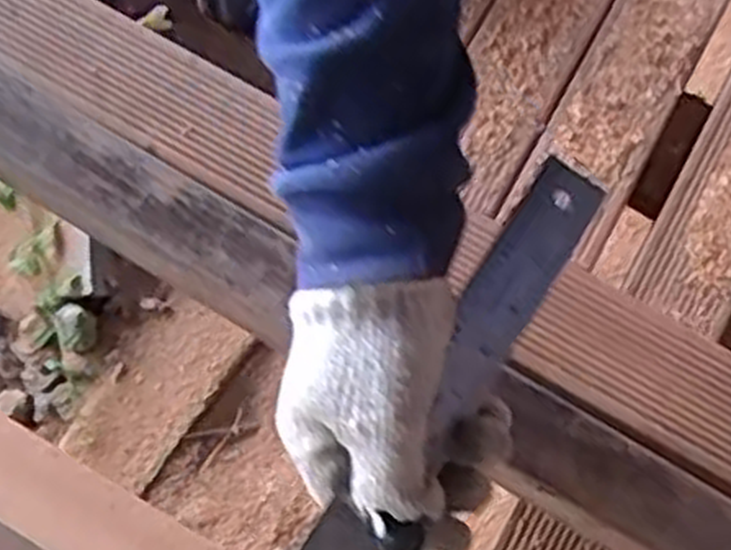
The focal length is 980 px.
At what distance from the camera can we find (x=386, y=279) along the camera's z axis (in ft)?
1.39

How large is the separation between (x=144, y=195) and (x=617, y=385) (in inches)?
11.17

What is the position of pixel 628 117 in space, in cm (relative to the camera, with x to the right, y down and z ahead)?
(17.5, -10.4, 65.6)

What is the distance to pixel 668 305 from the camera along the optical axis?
0.61m

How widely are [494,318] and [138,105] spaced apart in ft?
0.88

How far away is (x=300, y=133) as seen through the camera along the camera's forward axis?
1.391 ft

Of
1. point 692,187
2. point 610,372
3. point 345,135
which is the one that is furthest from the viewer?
point 692,187

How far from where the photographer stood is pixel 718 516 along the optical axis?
50.6 centimetres

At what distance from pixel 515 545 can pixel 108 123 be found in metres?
0.34

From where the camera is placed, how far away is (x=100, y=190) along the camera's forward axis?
56.1 centimetres

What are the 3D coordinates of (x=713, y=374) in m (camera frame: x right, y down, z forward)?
(0.200, 0.057, 0.552)

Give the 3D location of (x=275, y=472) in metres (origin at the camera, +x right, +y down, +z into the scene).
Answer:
(-0.140, 0.308, 1.516)

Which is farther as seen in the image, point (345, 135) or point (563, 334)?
point (563, 334)

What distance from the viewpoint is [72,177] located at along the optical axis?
0.56 m

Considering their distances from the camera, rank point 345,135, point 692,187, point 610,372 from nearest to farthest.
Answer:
point 345,135 < point 610,372 < point 692,187

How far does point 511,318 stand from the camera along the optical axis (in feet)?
1.55

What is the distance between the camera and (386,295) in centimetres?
42.3

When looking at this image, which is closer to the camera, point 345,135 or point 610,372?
point 345,135

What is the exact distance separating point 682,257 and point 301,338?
295 mm

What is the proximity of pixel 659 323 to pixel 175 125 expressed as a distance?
309 mm

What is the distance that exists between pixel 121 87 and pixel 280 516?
3.288 ft

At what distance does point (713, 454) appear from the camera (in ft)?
1.73

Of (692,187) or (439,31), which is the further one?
(692,187)
